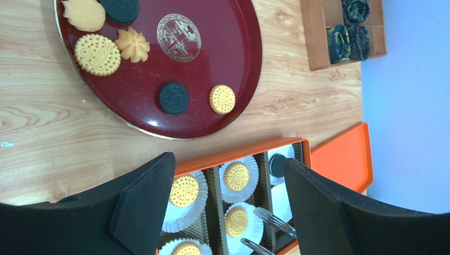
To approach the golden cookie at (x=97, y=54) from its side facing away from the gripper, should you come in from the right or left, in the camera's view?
Left.
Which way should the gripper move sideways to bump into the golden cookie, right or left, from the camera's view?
Left.
